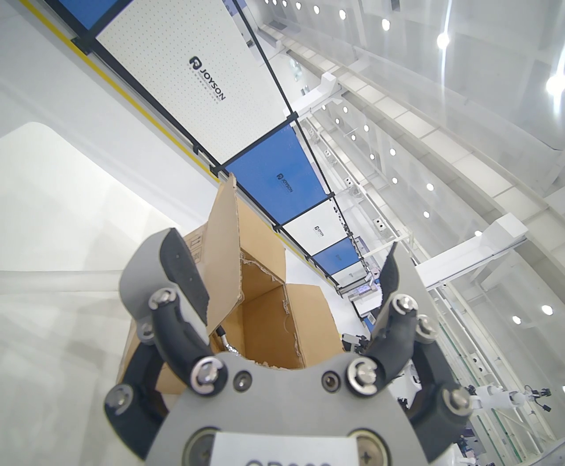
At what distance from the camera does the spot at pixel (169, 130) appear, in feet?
6.7 feet

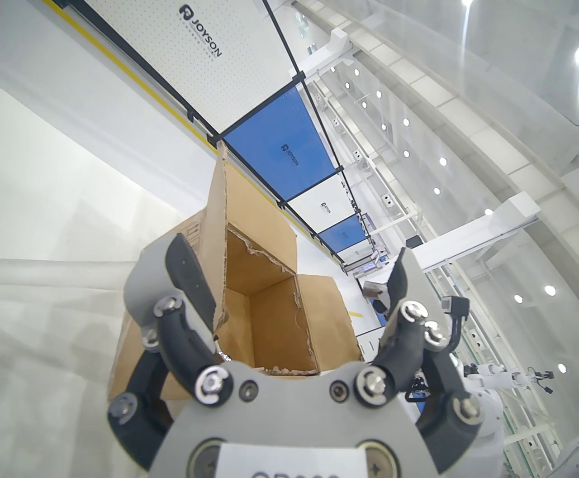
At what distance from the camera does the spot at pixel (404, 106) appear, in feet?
24.6 feet

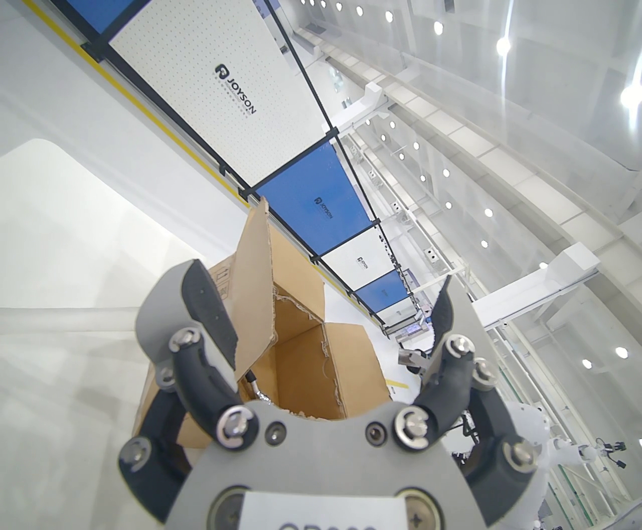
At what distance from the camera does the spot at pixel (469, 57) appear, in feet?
19.8 feet

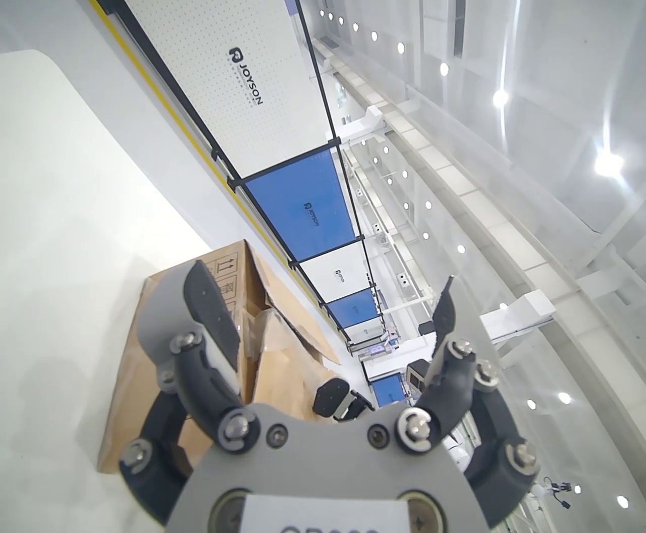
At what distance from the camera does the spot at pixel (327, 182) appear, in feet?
8.5 feet

